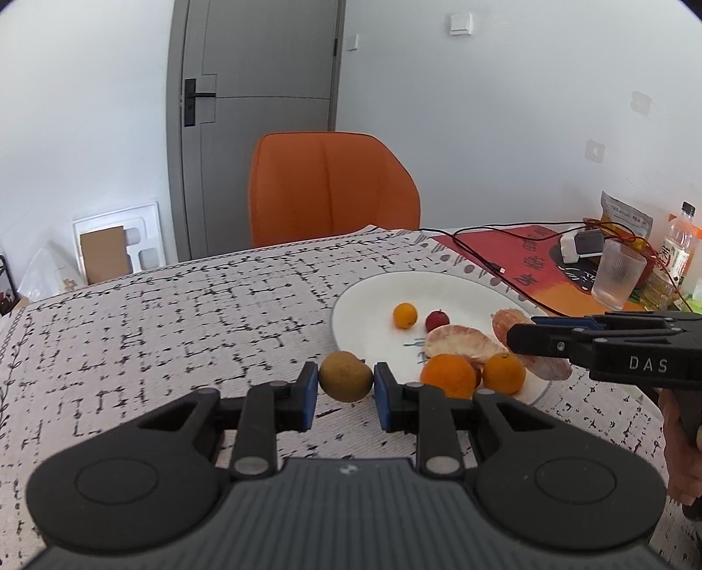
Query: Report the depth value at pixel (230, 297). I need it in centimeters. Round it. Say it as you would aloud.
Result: thirty-five centimetres
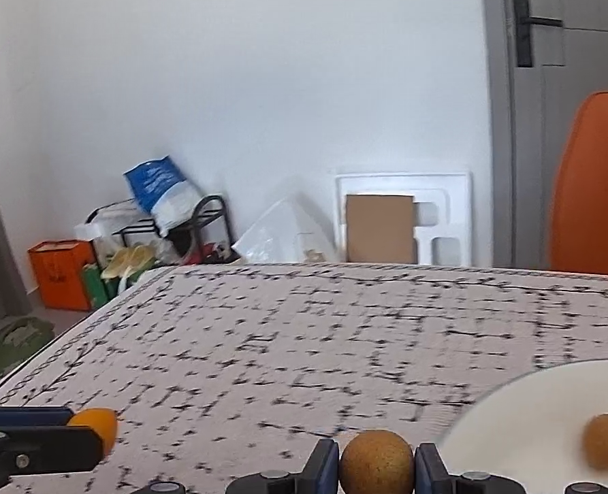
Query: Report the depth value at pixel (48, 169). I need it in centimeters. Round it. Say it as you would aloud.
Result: two hundred thirty-six centimetres
